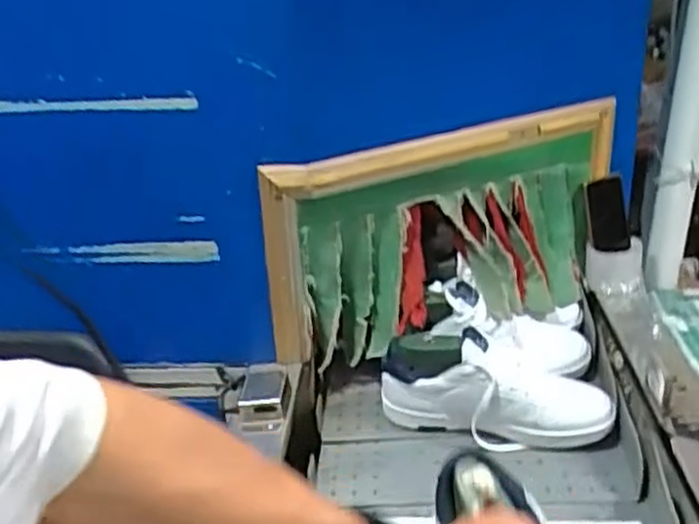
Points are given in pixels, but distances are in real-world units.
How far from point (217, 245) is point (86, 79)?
0.256 m

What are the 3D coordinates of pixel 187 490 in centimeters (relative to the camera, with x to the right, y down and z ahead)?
(-7.8, 11.0, 36.7)

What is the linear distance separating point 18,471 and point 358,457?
687 mm

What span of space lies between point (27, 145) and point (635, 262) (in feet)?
2.885

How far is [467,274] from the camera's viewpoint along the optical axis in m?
1.068

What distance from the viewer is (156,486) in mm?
359

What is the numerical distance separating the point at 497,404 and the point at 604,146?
1.540 feet

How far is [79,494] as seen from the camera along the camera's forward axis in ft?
1.127

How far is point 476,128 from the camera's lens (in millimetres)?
1012

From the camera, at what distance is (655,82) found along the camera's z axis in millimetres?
2368

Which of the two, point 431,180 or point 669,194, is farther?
point 669,194

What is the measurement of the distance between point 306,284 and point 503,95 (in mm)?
344

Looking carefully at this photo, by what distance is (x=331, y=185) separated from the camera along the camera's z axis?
0.944 m

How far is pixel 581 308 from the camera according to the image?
111.0cm

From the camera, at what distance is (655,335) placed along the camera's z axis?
3.457 feet

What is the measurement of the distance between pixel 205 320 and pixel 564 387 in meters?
0.487

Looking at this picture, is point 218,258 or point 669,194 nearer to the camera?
point 218,258

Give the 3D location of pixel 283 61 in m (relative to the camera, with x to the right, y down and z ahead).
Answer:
(-0.069, -0.208, 0.783)

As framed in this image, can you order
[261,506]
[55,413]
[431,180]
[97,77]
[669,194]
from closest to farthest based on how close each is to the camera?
[55,413] < [261,506] < [97,77] < [431,180] < [669,194]

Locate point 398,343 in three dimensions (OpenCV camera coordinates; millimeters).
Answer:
(61, 103, 945)

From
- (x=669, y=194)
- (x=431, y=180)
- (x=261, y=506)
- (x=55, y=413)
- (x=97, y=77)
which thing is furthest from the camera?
(x=669, y=194)

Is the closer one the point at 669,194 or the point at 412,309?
the point at 412,309

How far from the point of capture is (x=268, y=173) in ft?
3.037
